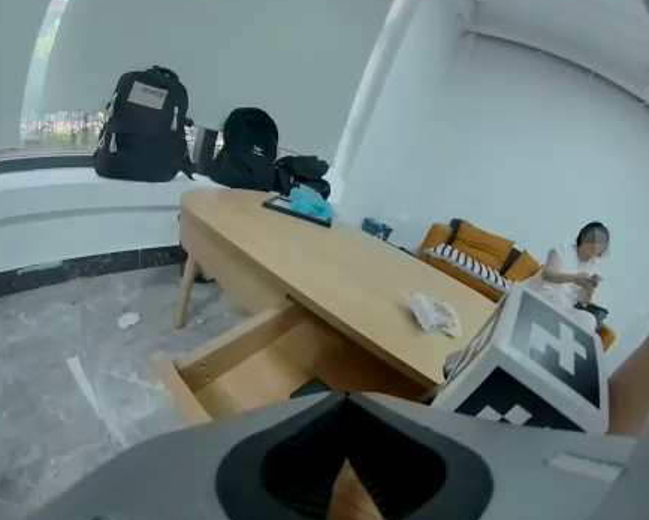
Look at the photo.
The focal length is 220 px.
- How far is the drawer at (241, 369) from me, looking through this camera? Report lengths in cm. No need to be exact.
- 28 centimetres
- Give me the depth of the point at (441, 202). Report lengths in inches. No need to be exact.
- 87 inches
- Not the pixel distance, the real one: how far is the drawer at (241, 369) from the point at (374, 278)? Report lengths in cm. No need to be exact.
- 28 centimetres
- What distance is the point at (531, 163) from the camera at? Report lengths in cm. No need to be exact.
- 162 centimetres
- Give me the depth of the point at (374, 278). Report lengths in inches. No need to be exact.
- 16 inches
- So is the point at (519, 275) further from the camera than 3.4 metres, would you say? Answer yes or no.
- No
